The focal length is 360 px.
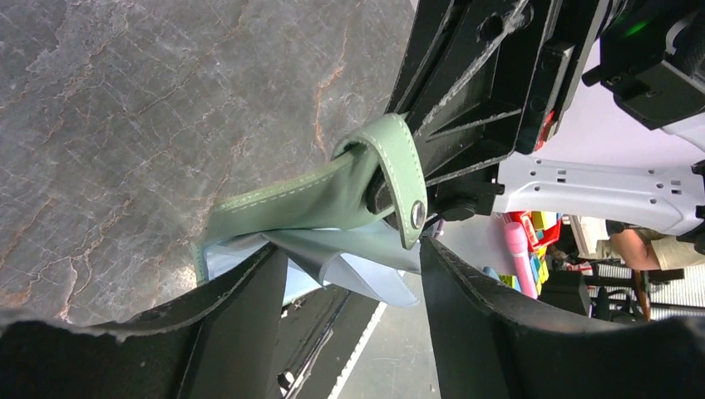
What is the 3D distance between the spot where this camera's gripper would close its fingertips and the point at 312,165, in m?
0.278

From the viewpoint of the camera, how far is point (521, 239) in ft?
2.549

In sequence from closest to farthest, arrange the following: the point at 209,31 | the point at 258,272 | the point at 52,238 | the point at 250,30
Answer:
the point at 258,272 → the point at 52,238 → the point at 209,31 → the point at 250,30

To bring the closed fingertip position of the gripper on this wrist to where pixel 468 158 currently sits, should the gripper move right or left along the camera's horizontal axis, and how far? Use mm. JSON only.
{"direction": "right", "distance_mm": 54}

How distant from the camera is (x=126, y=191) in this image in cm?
27.6

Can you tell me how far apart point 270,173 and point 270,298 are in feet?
0.893

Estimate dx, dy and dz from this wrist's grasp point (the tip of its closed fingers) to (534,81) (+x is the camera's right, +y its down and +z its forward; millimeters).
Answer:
(78, -70, 4)

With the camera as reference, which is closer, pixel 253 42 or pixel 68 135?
pixel 68 135

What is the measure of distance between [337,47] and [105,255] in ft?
1.142

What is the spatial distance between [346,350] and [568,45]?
38.3cm

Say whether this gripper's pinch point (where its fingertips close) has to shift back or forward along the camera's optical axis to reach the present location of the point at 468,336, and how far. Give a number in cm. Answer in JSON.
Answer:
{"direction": "back", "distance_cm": 6.4}

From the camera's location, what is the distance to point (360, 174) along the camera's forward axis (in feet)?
0.446

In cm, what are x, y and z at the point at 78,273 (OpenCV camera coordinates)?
(-19.7, 5.1, 25.0)

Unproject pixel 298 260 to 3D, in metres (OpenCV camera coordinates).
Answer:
(-0.023, 0.023, 0.138)

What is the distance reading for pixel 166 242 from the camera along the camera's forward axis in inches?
11.59

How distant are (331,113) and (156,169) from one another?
216 millimetres

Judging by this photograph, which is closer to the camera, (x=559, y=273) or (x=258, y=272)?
(x=258, y=272)

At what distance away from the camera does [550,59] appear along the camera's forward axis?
145 millimetres

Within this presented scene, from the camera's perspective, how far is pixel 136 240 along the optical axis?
0.278 meters

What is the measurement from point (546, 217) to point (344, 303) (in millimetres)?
587

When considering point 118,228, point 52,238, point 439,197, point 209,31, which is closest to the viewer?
point 52,238

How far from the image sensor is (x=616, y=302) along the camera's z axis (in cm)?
340.6

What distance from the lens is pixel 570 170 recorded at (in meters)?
0.393

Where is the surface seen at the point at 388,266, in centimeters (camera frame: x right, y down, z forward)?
(1.3, 2.8, 15.4)

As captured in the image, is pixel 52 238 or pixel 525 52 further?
pixel 52 238

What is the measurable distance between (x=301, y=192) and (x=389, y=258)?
4.9 centimetres

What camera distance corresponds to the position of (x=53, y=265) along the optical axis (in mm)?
241
